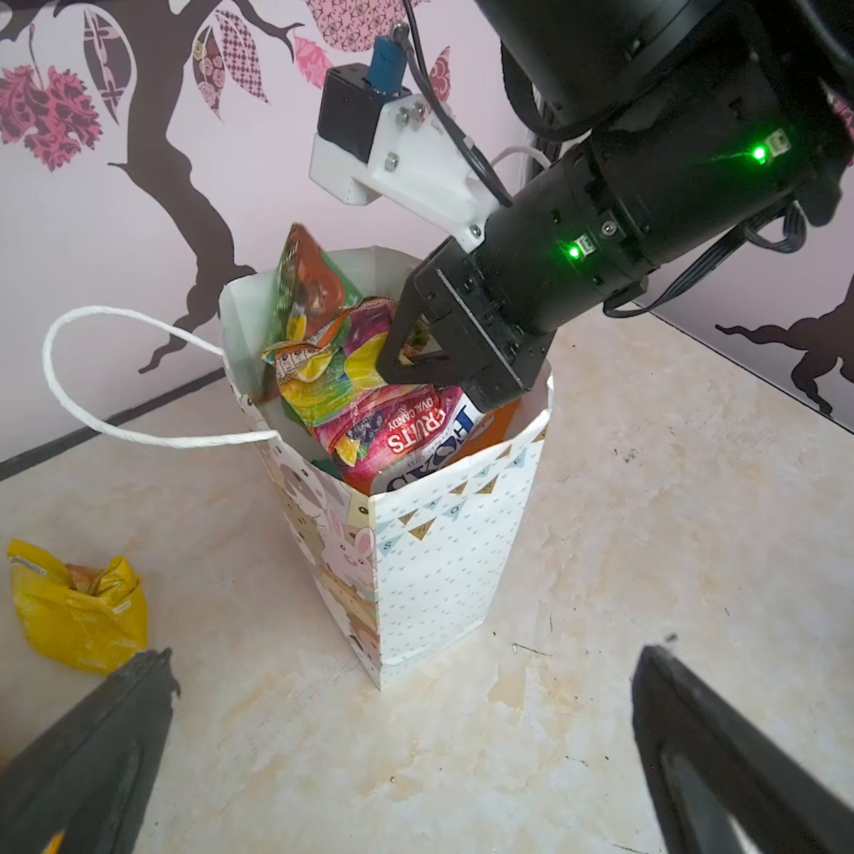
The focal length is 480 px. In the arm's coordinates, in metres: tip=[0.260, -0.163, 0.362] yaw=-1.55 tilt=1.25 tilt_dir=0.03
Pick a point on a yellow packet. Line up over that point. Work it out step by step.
Yellow packet: pixel (82, 612)
Where the gripper would land: (395, 848)
Gap right in the image ≈ -0.245 m
Gap up in the image ≈ 0.128 m
Image right, in the arm's axes = (cos(yaw), sin(yaw)) = (cos(-1.55), sin(-1.55)) = (0.021, -1.000)
Image up, in the arm's axes = (-sin(yaw), cos(yaw)) = (1.000, 0.021)
Move = gap right · image right + gap up · image up = -0.245 · (0.021, -1.000) + 0.128 · (1.000, 0.021) = (0.123, 0.248) m
New position = tip + move = (0.260, -0.163) + (0.123, 0.248) = (0.383, 0.085) m
Distance to move = √(0.123² + 0.248²) = 0.277 m
Lined up already (within 0.02 m)? 0.277 ≥ 0.02, so no
